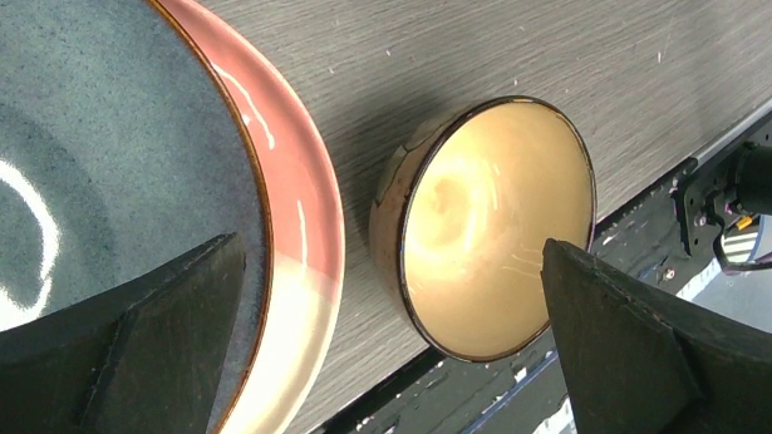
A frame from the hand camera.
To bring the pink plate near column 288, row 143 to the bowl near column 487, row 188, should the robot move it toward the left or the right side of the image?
right
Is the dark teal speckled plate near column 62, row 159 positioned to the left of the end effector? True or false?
true
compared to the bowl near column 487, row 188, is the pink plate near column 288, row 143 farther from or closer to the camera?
closer
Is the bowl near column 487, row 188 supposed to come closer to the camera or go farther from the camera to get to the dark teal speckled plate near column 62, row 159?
closer
